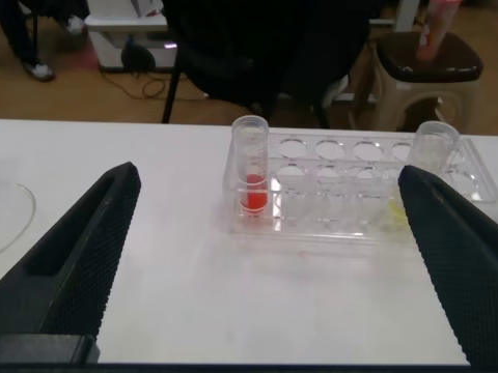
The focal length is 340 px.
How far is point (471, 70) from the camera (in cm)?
100.6
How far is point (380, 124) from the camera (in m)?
1.135
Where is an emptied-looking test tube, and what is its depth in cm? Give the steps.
Pixel: (250, 124)
Opposite edges: (236, 164), (267, 164)
Span in the image = 267 - 236 = 31 px
Real span ≈ 2.7 cm
Distance = focal length * real span / span in the image = 340 * 2.7 / 31 = 29.6 cm
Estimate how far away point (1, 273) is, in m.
0.243
